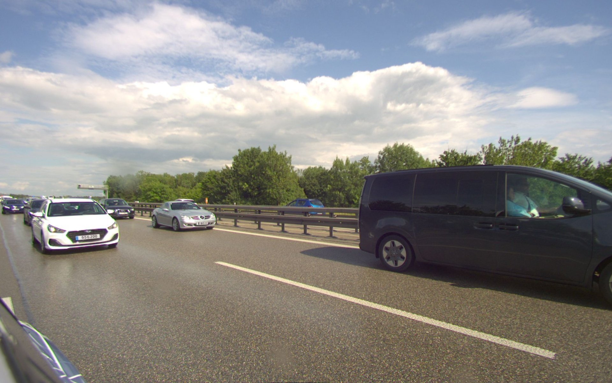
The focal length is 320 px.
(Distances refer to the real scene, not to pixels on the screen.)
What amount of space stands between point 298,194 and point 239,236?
49.6 meters

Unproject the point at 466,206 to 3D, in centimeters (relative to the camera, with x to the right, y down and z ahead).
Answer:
(273, 26, 526)

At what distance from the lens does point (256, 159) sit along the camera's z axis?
63.2 m

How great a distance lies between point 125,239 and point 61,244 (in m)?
2.67

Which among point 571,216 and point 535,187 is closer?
point 571,216

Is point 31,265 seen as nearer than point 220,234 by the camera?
Yes

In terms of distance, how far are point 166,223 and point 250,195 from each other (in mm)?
49067

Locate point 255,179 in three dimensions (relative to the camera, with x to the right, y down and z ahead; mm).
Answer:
(-8071, -1847, 56157)

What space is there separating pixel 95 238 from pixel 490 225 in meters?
9.81

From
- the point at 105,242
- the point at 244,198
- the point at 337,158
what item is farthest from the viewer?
the point at 244,198

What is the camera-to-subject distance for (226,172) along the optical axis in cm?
6214

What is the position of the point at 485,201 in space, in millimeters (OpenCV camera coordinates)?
(3081, 188, 5321)

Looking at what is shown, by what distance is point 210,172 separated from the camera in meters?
71.1

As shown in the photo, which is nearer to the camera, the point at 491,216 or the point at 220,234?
the point at 491,216

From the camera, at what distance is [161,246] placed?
9755mm

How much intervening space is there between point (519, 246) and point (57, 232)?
10573mm

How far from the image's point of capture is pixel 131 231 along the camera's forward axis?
14117 millimetres

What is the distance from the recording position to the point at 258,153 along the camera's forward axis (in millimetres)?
63083

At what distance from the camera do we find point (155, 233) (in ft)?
44.1

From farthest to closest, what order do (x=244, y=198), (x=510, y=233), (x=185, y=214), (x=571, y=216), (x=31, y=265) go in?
(x=244, y=198) → (x=185, y=214) → (x=31, y=265) → (x=510, y=233) → (x=571, y=216)

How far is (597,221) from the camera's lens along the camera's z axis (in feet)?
13.6

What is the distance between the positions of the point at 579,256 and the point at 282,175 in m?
53.2

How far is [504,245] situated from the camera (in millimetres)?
4799
